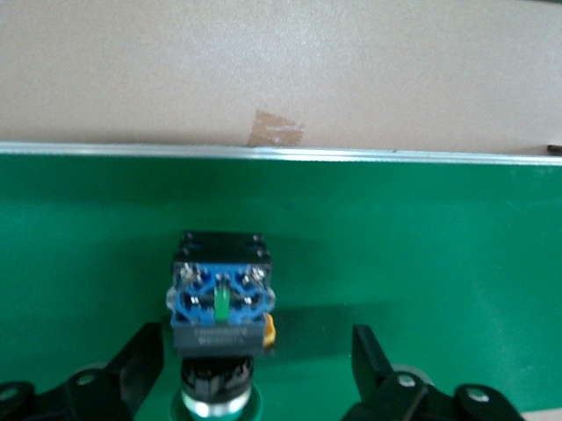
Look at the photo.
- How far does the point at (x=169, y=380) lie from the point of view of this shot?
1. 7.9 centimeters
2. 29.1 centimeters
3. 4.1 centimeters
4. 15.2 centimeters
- 4
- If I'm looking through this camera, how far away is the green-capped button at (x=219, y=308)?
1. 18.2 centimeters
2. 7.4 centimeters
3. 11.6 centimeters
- 3
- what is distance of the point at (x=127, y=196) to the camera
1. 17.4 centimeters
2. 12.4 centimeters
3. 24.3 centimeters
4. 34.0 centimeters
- 2
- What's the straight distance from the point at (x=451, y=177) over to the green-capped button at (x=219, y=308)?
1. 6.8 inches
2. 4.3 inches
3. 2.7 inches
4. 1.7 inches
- 2
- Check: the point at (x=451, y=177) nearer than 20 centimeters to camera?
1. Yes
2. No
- 1
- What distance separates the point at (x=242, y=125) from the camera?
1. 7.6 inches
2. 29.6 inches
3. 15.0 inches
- 1
